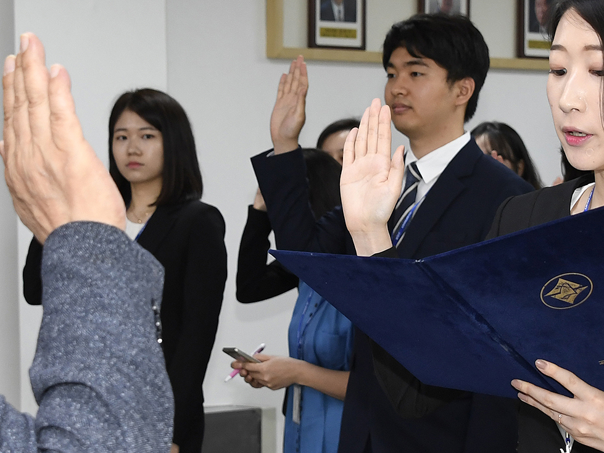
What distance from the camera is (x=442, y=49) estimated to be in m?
3.16

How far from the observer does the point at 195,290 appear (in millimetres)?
3484

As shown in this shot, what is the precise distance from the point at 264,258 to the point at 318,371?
44 cm

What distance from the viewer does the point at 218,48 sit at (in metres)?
5.96

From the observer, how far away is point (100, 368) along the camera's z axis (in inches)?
40.5

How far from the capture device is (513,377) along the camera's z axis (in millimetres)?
1628

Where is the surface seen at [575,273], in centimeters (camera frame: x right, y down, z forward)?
(29, 5, 142)

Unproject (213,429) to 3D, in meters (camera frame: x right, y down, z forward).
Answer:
(-0.36, 0.82, 5.54)

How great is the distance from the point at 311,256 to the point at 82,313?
1.88ft

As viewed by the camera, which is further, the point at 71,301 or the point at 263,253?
the point at 263,253

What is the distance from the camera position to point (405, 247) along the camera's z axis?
2904 mm

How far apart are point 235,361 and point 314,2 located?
2.90m

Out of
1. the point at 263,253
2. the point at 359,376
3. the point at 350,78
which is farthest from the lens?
the point at 350,78

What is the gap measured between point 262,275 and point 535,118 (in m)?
3.59

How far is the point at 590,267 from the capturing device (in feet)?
4.60

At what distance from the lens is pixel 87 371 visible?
3.37ft

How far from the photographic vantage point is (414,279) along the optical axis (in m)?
1.50

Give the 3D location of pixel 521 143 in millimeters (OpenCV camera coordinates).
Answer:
(755, -286, 4687)

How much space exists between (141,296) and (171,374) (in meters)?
2.37

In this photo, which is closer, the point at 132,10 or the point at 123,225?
the point at 123,225

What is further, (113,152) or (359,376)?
(113,152)

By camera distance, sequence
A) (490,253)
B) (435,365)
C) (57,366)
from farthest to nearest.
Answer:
(435,365)
(490,253)
(57,366)

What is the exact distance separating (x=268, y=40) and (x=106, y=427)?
16.8ft
